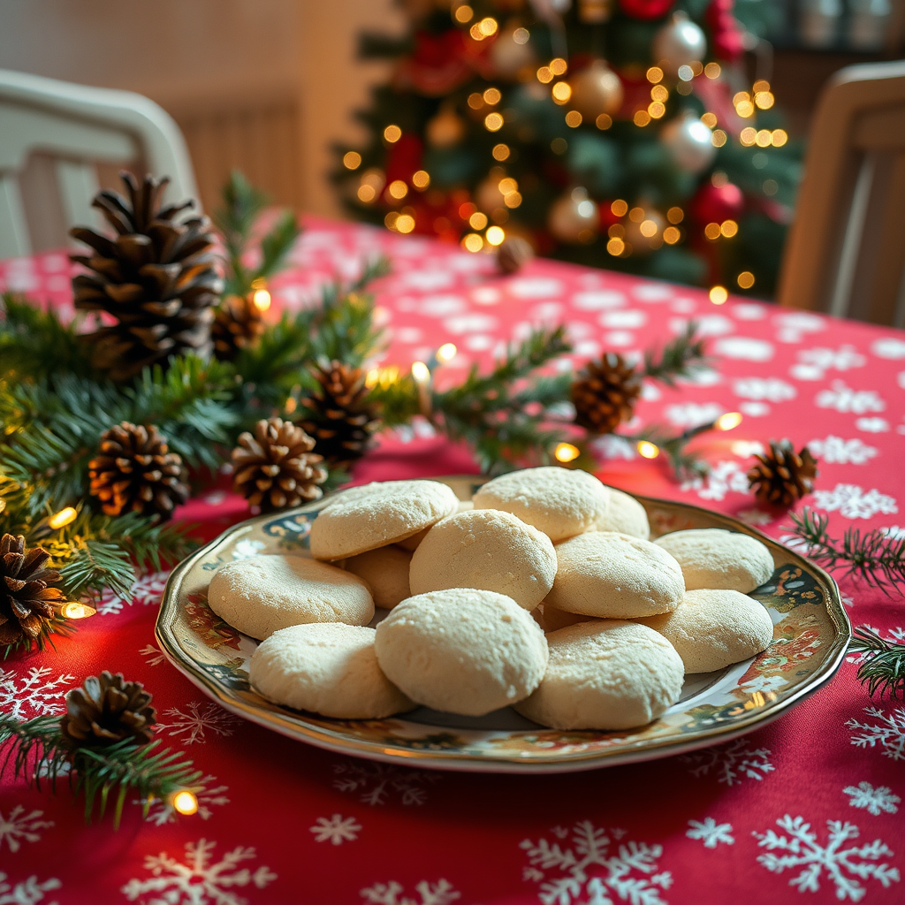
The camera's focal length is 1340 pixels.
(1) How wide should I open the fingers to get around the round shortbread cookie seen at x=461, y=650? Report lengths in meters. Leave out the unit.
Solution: 0.061
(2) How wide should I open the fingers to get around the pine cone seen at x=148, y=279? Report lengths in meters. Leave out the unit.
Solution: 0.076
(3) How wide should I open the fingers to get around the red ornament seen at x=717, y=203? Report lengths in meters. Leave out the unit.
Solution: 0.072
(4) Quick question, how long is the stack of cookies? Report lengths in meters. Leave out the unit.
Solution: 0.212
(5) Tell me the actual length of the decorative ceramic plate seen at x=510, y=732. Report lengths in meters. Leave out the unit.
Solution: 0.250
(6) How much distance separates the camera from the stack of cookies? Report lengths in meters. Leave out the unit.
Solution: 0.500
